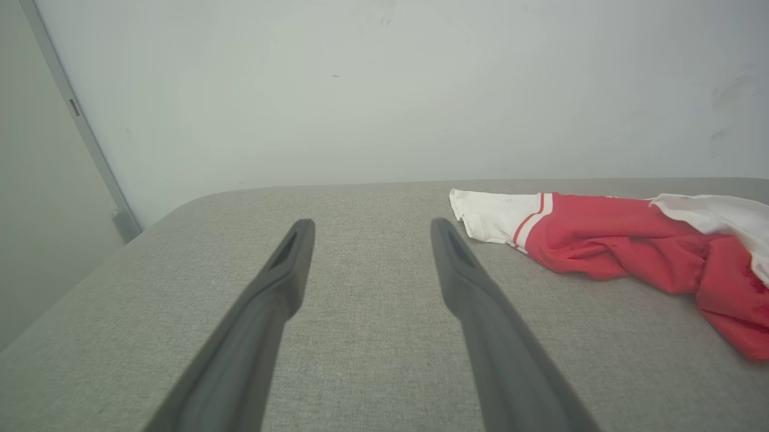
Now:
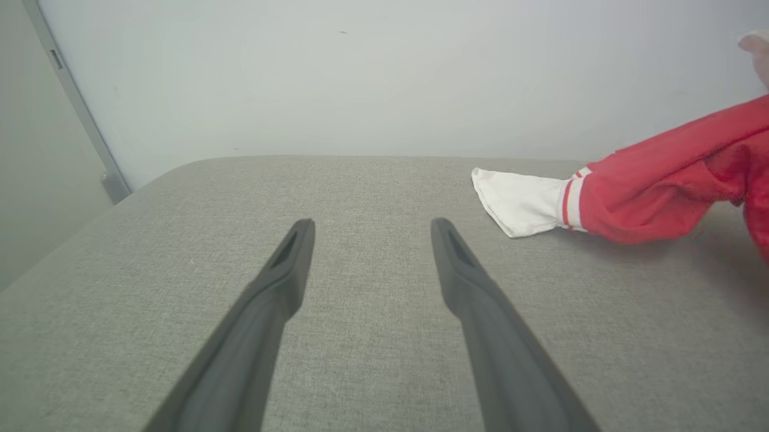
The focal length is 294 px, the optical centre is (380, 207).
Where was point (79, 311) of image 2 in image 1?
[117, 328]
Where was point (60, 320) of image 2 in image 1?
[101, 336]
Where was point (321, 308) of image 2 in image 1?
[327, 313]
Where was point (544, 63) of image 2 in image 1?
[514, 94]
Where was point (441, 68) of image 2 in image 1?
[424, 102]
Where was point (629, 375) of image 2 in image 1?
[583, 352]
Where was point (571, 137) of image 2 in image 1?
[547, 157]
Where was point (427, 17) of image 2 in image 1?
[409, 60]
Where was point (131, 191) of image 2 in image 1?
[141, 227]
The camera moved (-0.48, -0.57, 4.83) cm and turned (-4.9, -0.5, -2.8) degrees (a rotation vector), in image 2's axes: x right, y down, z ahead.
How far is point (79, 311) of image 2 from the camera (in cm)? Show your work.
In image 1: (117, 328)
Lens distortion: too large to triangulate
Depth by eye ≈ 22.2 cm
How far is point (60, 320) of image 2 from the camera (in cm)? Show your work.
In image 1: (101, 336)
Lens distortion: too large to triangulate
Depth by eye ≈ 21.5 cm
